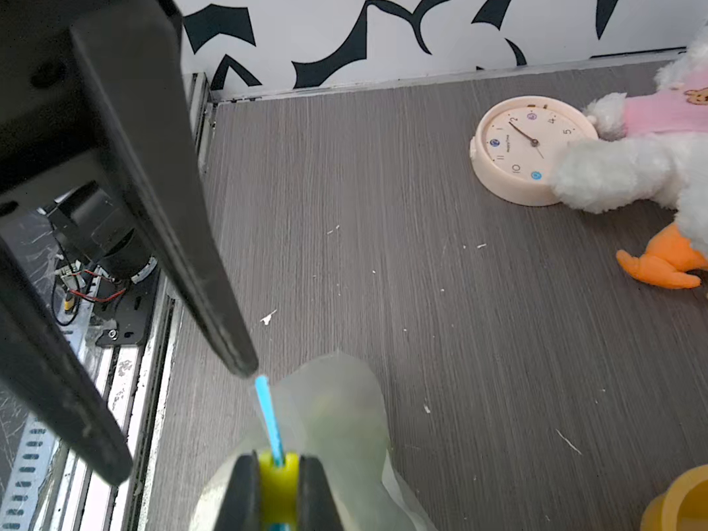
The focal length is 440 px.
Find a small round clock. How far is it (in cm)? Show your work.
Location: (530, 126)
Endpoints: (497, 195), (556, 100)
Apparent size = √((556 − 497)² + (195 − 100)²) = 112 px
Real size ≈ 13.1 cm
Distance = focal length × real size / apparent size = 440 × 13.1 / 112 = 51.5 cm
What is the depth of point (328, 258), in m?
0.507
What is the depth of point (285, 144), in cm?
60.5
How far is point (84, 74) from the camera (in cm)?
9.4
